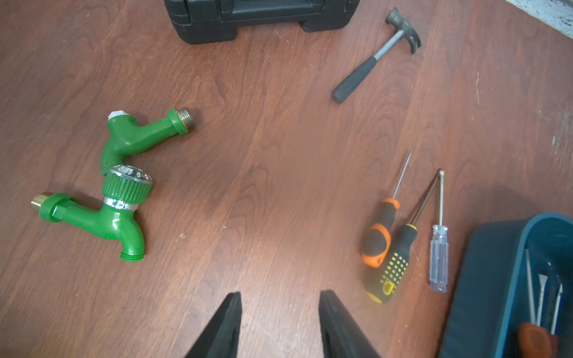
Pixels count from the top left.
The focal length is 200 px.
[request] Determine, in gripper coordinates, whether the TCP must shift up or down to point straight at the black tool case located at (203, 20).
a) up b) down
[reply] a
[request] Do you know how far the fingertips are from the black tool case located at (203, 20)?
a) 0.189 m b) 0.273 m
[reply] b
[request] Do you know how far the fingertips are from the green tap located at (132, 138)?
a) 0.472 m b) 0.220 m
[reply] b
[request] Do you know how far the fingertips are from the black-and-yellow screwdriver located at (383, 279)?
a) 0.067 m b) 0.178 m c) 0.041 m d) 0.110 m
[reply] b
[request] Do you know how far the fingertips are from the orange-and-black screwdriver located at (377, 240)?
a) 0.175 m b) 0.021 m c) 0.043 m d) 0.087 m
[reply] a
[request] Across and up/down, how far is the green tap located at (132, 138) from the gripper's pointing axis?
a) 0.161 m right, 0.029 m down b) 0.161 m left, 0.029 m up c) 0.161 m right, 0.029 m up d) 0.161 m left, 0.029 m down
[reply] b
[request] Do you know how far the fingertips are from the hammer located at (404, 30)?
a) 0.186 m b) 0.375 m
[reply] b
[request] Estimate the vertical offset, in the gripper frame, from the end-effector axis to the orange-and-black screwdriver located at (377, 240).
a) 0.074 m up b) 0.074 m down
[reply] b
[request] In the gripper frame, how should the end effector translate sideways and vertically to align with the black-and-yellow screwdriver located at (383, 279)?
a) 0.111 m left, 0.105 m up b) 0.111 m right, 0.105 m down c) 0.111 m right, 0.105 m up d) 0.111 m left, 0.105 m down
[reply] b
